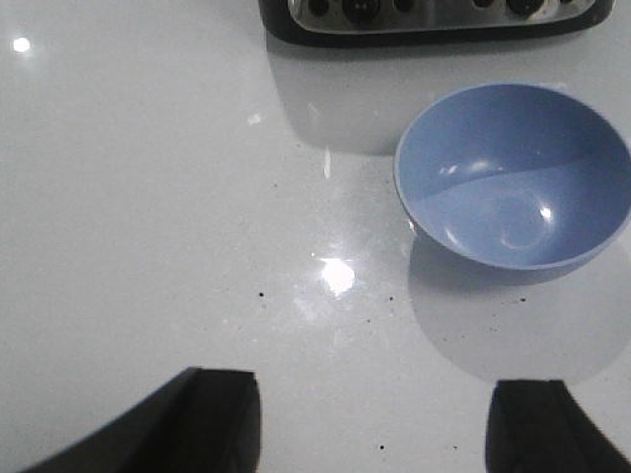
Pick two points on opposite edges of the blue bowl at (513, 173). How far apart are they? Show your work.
Actual span ≈ 13.4 cm
Opposite edges: (402, 138), (630, 214)
Span in pixels = √((630 − 402)² + (214 − 138)²) = 240 px
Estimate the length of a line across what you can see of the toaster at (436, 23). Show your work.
Actual span ≈ 24.5 cm
Opposite edges: (264, 23), (597, 23)
Span in pixels = 597 − 264 = 333 px
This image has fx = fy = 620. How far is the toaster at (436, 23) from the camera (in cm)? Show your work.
Distance from the camera = focal length × actual span / span in pixels = 620 × 24.5 / 333 = 45.6 cm
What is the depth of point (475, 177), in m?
0.407
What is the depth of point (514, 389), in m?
0.109
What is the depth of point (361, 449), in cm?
32.3
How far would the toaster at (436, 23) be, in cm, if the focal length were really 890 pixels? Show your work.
Distance from the camera = focal length × actual span / span in pixels = 890 × 24.5 / 333 = 65.5 cm
